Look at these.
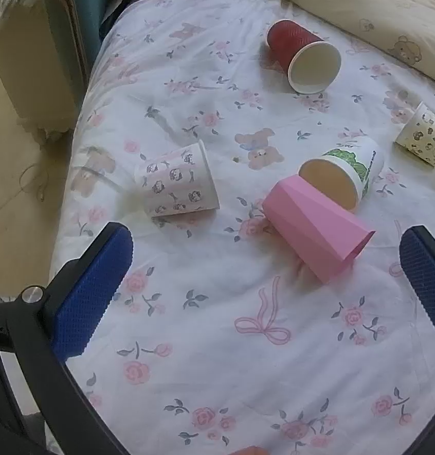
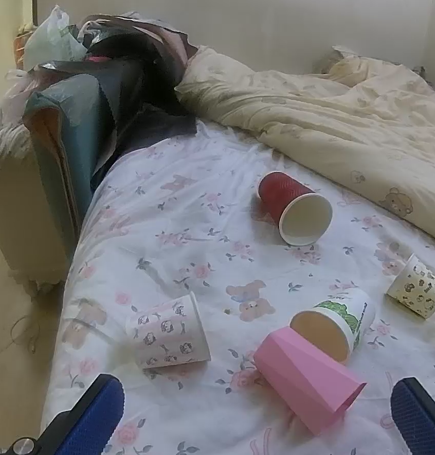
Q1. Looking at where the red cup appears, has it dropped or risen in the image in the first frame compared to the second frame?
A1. risen

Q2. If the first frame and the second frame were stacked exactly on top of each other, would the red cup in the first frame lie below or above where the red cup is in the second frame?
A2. above

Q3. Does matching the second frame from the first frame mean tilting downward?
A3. no

